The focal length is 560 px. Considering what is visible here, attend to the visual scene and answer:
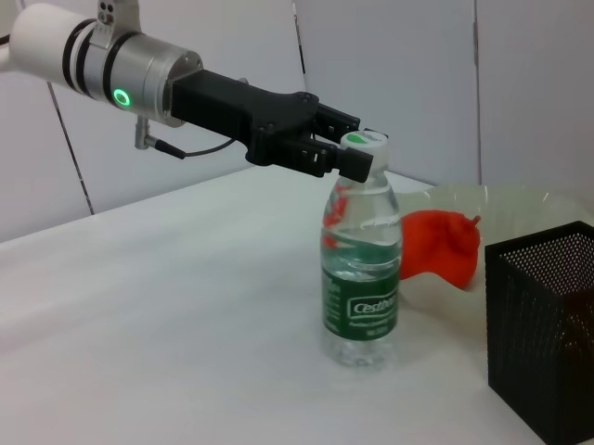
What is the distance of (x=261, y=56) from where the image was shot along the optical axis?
3.107ft

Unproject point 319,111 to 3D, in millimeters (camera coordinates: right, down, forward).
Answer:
(12, -83, 415)

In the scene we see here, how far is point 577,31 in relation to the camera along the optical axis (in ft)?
1.717

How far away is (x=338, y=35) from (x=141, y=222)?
0.410 meters

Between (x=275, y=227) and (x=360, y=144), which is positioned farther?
(x=275, y=227)

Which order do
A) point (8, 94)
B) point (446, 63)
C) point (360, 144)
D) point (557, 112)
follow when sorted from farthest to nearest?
point (8, 94) → point (446, 63) → point (557, 112) → point (360, 144)

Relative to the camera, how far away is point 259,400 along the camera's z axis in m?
0.432

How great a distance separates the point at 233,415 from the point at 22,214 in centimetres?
59.5

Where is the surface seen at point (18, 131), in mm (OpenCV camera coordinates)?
(-412, -134, 821)

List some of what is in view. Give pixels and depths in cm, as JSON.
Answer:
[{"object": "bottle", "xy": [361, 279], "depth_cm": 40.4}, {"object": "fruit plate", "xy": [502, 198], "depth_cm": 59.8}, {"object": "orange", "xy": [441, 245], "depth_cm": 51.3}]

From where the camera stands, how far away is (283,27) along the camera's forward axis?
0.949 meters

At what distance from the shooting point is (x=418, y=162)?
0.798 meters

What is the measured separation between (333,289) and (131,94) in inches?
8.07

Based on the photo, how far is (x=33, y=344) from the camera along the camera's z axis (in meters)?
0.559

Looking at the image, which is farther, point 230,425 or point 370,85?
point 370,85

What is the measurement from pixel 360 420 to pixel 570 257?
0.595 feet

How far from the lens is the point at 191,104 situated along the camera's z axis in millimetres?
402

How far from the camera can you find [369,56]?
0.814 meters
